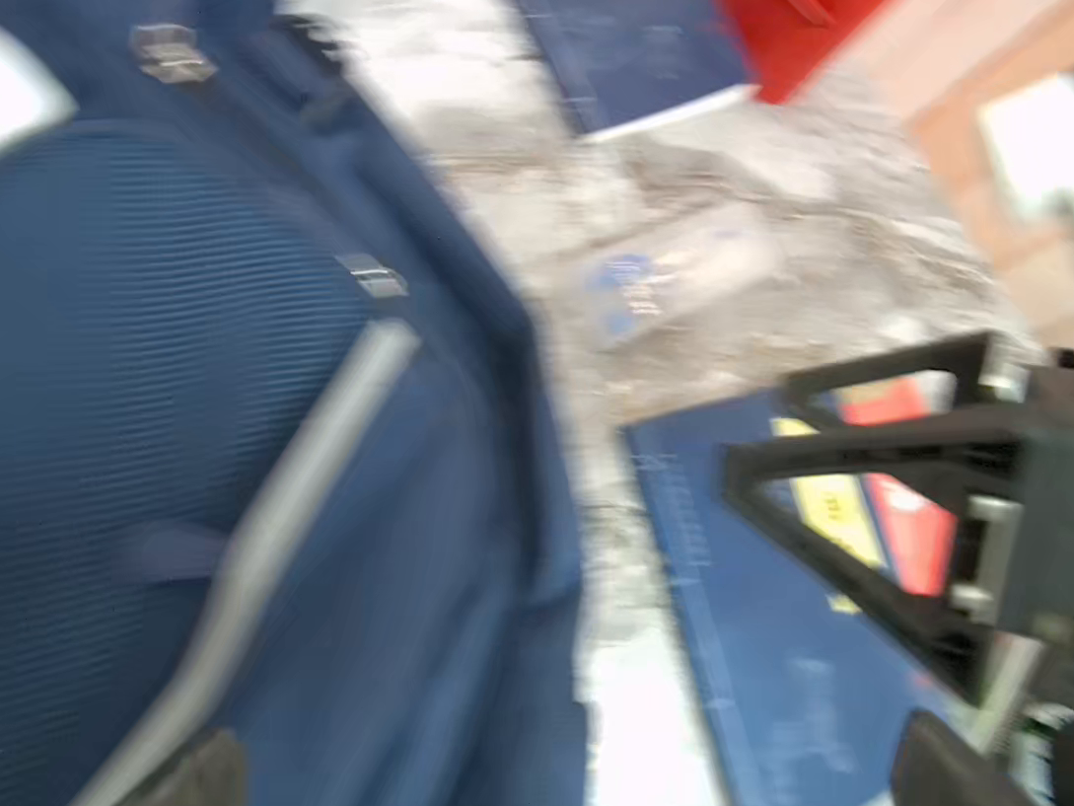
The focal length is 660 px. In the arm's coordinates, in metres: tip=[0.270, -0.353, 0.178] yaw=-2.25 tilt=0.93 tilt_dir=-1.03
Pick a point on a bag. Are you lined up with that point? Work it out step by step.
Bag: pixel (107, 496)
Going straight down, the gripper lands at: (411, 716)
Gap right in the picture ≈ -0.078 m
Gap up in the picture ≈ 0.047 m
Picture right, in the arm's axes = (cos(yaw), sin(yaw)) = (cos(-2.25), sin(-2.25)) = (-0.628, -0.778)
Picture up, in the arm's axes = (-sin(yaw), cos(yaw)) = (0.778, -0.628)
Move = gap right × picture right + gap up × picture up = -0.078 × (-0.628, -0.778) + 0.047 × (0.778, -0.628) = (0.086, 0.031) m
New position = tip + move = (0.270, -0.353) + (0.086, 0.031) = (0.356, -0.322) m
Length of the move = √(0.086² + 0.031²) = 0.091 m
Lined up (within 0.02 m)? 0.091 ≥ 0.02, so no
